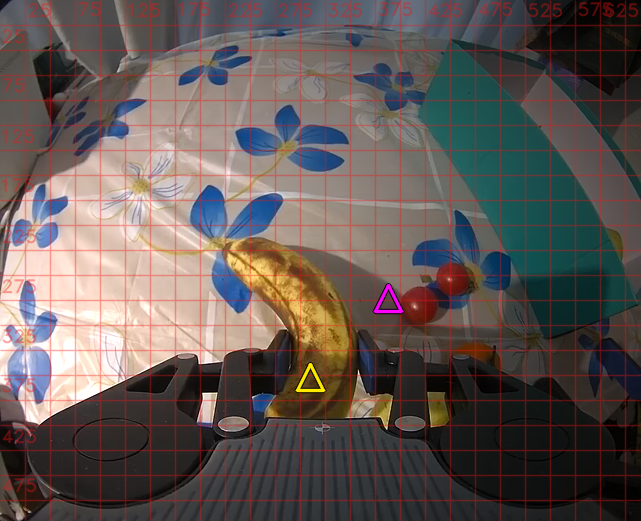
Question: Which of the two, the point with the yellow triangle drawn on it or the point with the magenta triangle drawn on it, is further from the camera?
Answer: the point with the magenta triangle drawn on it

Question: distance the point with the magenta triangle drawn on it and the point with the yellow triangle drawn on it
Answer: 12.2 centimetres

